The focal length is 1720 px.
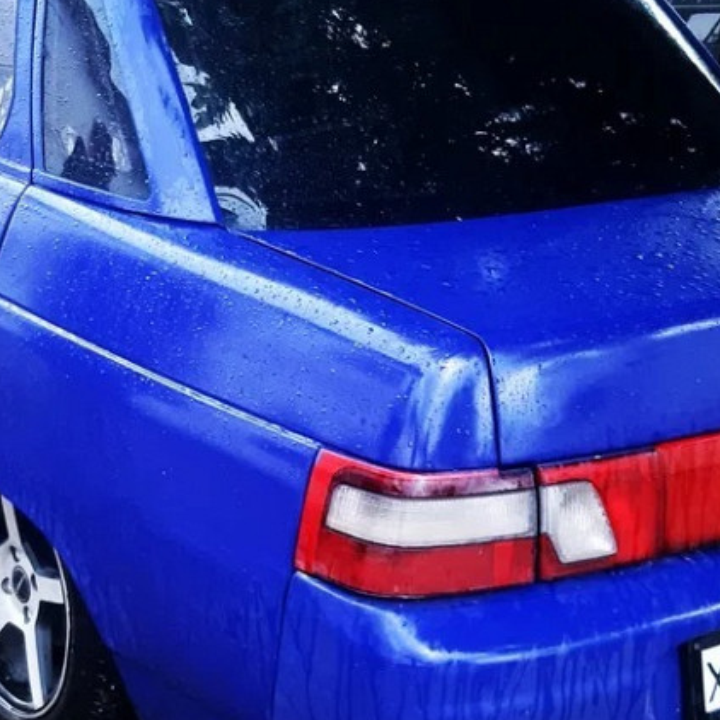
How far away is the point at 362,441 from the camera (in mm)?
2359

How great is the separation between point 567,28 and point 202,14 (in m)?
0.78

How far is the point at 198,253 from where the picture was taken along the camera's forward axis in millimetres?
2673

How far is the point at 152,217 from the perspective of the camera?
2785 millimetres

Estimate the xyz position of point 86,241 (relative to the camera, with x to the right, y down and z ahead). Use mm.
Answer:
(-451, -195, 2834)

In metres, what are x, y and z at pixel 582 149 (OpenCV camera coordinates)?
(0.40, -0.38, 3.15)

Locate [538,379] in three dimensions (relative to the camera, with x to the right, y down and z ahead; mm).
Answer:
(244, 27, 2354)

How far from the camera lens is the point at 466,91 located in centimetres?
312

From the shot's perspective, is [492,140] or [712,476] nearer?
[712,476]

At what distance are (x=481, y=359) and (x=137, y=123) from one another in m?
0.85

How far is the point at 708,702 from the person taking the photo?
98.6 inches

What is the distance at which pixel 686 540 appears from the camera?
8.22 feet

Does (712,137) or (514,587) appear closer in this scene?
(514,587)

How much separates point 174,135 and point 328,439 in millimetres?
685

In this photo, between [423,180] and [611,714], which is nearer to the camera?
[611,714]

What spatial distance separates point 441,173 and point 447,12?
42 centimetres

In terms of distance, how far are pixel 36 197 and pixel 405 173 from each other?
0.64 metres

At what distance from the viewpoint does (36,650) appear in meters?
3.18

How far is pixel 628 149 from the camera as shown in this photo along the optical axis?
126 inches

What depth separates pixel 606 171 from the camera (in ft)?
10.2

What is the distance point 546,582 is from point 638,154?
1.08 m
